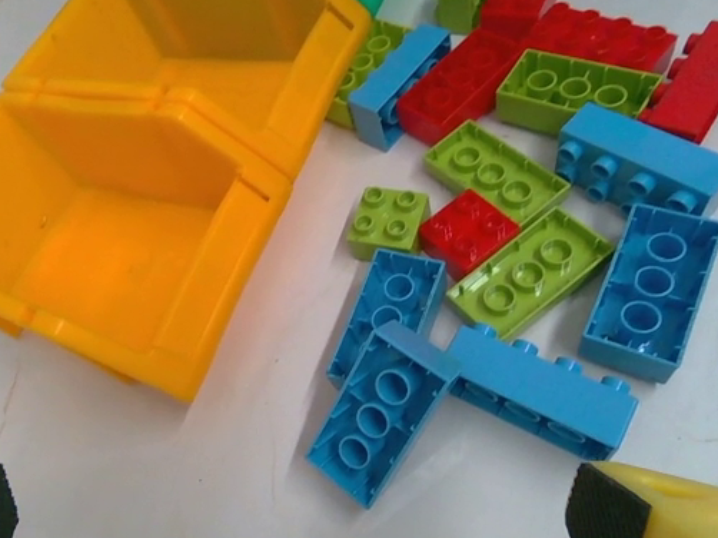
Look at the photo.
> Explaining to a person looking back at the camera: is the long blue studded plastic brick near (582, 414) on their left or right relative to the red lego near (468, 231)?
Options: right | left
left
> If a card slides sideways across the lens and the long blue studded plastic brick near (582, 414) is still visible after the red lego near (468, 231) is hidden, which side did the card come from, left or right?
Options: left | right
left
